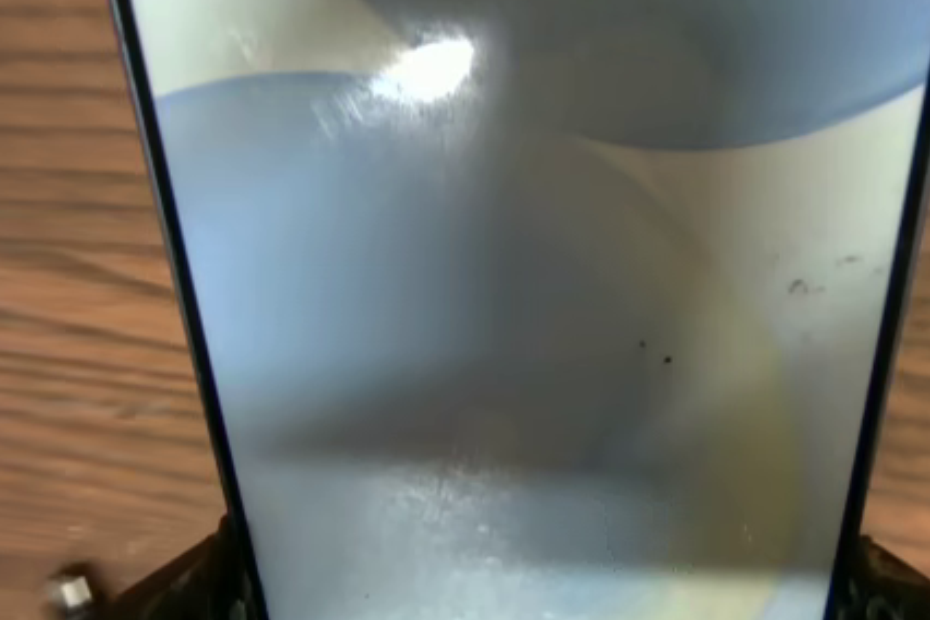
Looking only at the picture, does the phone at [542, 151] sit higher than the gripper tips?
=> yes
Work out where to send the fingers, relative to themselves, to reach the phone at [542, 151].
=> left by 0.0 centimeters, then up by 5.7 centimeters, then back by 0.3 centimeters
